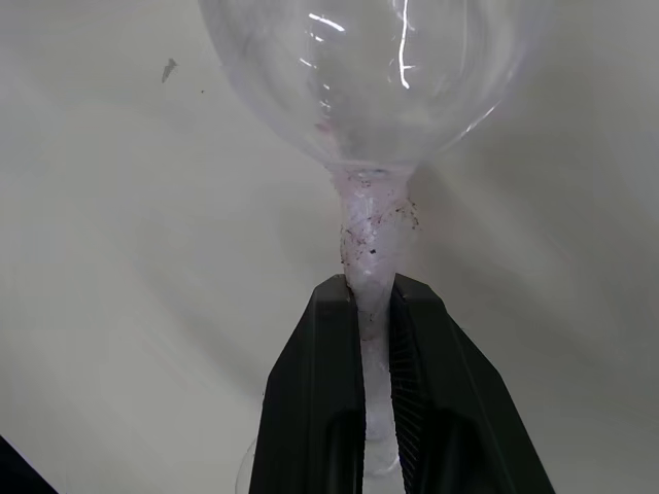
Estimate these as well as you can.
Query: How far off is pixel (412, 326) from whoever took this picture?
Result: 7.2 centimeters
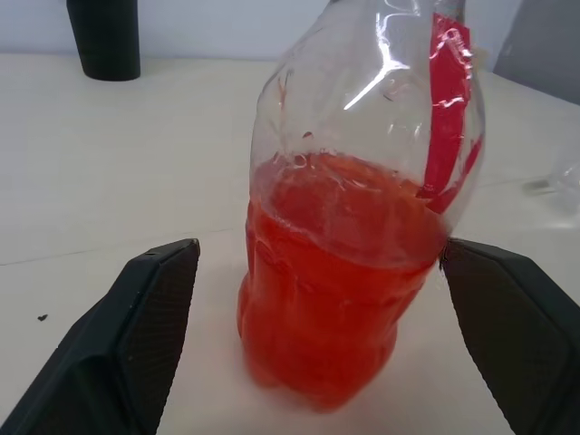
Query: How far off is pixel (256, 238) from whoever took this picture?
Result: 10.5 centimeters
